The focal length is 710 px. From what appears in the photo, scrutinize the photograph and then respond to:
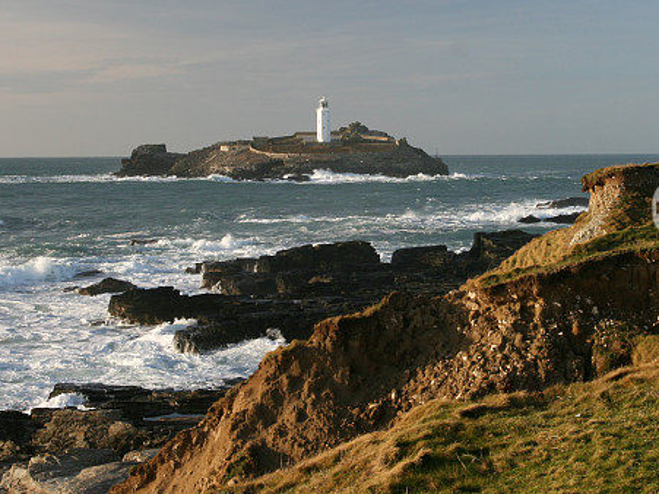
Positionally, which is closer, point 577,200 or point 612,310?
point 612,310

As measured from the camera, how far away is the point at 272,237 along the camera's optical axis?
186 feet

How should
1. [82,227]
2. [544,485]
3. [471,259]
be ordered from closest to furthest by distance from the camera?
1. [544,485]
2. [471,259]
3. [82,227]

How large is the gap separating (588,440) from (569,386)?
2513 millimetres

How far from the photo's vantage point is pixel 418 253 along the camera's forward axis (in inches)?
1600

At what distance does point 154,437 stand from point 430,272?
20906mm

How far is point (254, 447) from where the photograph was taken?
13.0m

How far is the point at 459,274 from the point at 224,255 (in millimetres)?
18691

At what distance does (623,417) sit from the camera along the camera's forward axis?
401 inches

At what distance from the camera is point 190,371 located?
2431 cm

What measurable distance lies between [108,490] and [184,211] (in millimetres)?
66122

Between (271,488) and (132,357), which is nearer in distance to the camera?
(271,488)

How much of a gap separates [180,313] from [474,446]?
2132 cm

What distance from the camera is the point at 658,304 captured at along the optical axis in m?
13.4

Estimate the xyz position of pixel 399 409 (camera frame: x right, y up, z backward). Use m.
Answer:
(1.31, -2.99, -13.20)

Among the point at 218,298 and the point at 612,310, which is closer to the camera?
the point at 612,310

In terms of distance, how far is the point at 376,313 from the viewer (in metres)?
14.0

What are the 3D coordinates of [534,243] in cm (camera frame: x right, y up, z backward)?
(661, 11, -2249)

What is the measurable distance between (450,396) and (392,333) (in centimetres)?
170

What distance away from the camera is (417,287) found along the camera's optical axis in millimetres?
33607

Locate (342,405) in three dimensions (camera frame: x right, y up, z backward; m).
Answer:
(0.27, -2.93, -13.40)

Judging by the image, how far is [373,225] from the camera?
63.6 metres

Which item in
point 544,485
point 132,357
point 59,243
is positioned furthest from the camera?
point 59,243
